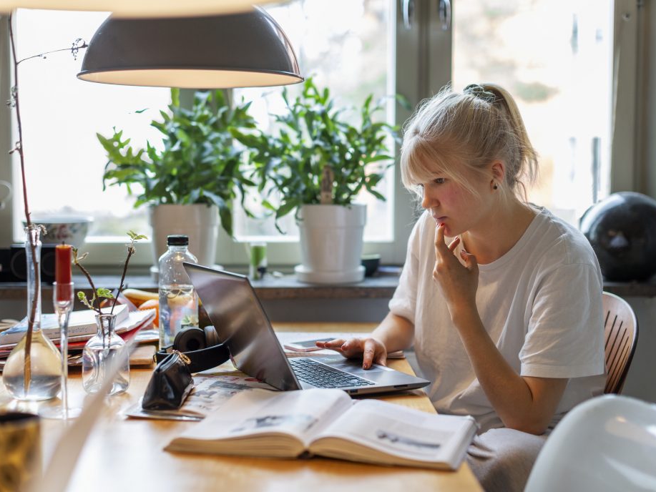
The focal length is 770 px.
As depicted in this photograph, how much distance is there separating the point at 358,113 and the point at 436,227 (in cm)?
99

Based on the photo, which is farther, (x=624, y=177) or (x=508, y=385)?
(x=624, y=177)

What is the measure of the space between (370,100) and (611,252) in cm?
89

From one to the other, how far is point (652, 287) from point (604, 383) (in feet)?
2.71

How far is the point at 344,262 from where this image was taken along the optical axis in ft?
8.04

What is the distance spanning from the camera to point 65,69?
265cm

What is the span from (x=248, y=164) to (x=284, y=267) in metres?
0.45

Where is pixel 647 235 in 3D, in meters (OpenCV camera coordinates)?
(0.96, -0.03, 2.34)

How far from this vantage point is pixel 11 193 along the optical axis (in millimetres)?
2659

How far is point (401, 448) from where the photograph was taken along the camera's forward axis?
3.26 feet

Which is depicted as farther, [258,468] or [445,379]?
[445,379]

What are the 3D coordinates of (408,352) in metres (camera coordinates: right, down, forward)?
(0.27, 0.36, 2.57)

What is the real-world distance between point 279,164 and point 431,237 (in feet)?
2.59

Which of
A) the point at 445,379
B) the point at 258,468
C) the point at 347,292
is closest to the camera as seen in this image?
the point at 258,468

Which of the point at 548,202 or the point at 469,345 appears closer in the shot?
the point at 469,345

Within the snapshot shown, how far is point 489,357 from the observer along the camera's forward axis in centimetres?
146

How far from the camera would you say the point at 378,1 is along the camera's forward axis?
2664mm

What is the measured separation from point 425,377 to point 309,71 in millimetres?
1294

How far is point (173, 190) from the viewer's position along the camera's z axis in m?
2.43

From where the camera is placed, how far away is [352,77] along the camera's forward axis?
268 cm

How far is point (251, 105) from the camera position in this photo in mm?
2595

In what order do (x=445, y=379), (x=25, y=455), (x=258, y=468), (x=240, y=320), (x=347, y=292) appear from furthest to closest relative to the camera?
(x=347, y=292)
(x=445, y=379)
(x=240, y=320)
(x=258, y=468)
(x=25, y=455)

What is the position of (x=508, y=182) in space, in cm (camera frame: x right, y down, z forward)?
(39, -14, 166)
